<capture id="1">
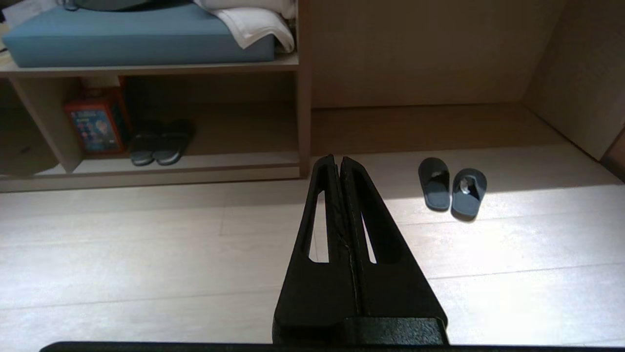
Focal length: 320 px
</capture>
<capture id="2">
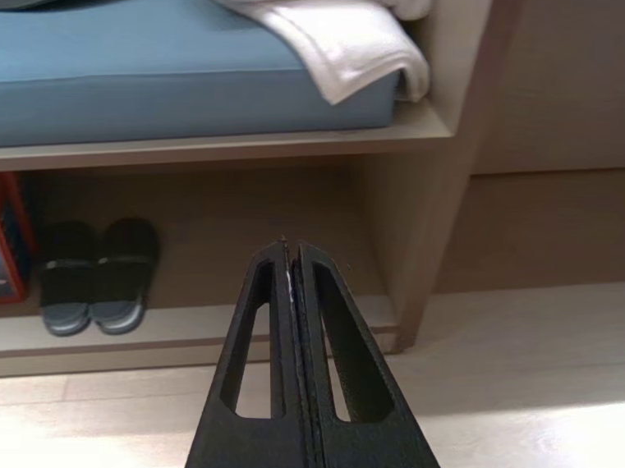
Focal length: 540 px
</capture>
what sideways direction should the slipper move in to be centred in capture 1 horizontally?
Left.
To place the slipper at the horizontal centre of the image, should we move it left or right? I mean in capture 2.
Right.
